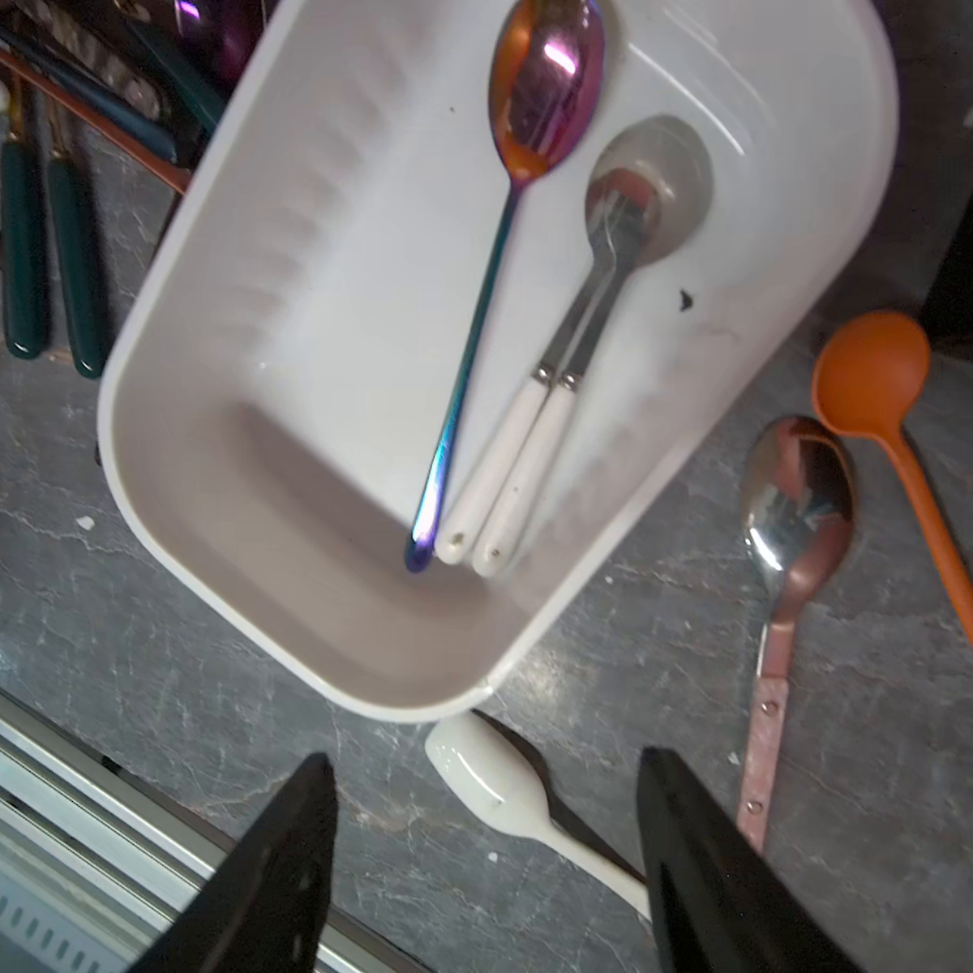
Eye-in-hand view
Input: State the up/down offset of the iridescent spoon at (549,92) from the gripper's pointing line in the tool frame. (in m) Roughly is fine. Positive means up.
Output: 0.11
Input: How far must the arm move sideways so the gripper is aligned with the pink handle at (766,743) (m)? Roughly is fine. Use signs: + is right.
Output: 0.12
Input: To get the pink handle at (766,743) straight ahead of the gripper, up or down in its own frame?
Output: down
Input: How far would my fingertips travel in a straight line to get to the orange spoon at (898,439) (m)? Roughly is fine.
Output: 0.20
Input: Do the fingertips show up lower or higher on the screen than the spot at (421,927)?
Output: higher
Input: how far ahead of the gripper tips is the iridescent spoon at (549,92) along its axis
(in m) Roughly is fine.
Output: 0.16
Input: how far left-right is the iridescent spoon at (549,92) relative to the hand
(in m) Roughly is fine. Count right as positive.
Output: 0.02
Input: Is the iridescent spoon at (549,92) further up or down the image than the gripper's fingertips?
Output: up
